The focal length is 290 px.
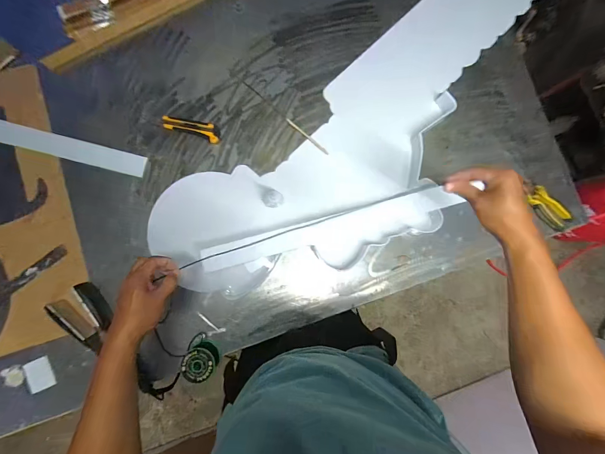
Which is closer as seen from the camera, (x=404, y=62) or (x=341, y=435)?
(x=341, y=435)

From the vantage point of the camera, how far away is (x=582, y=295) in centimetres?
154.6

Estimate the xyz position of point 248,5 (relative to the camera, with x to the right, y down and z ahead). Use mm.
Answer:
(-139, -568, 736)

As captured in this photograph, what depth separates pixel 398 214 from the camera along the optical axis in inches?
28.60

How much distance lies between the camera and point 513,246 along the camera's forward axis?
1.256ft

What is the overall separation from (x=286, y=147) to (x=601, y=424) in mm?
678

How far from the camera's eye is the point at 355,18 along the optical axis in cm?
77.6

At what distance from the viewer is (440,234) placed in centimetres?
71.6

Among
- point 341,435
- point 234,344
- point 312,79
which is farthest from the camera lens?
point 312,79

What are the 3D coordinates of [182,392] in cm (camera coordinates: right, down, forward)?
(-57.6, 79.4, 137.8)

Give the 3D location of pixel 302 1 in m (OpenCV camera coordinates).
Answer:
(-0.001, -0.599, 0.764)

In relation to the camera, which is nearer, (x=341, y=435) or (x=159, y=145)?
(x=341, y=435)

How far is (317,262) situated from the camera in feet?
2.286

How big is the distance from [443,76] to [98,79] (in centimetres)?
89.8

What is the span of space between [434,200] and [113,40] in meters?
0.889

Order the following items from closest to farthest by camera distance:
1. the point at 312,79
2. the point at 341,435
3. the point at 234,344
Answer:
the point at 341,435 → the point at 234,344 → the point at 312,79

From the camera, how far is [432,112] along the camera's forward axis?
75.5 cm

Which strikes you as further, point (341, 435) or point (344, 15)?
point (344, 15)

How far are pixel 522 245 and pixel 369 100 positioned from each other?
53.6 cm

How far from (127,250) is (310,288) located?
17.49 inches

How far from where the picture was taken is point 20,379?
0.609 meters

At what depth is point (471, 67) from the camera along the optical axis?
785 millimetres

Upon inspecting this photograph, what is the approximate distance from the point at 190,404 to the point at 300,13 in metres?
1.643
